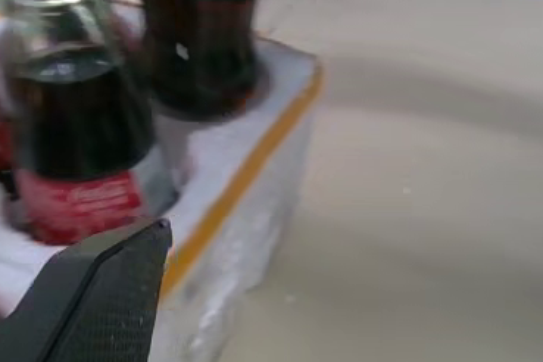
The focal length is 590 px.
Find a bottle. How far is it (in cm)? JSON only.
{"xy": [91, 174], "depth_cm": 18.9}
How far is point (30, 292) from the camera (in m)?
0.070
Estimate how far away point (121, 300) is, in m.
0.080
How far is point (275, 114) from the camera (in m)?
0.251
